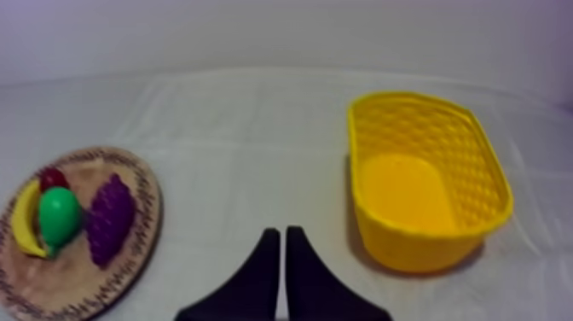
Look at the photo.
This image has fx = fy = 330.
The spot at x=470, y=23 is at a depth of 57.1 cm.
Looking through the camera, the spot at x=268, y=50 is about 63.6 cm away.
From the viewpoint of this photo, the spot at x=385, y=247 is 31.5 cm away.
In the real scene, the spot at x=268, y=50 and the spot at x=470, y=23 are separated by 42.3 cm, point to point.
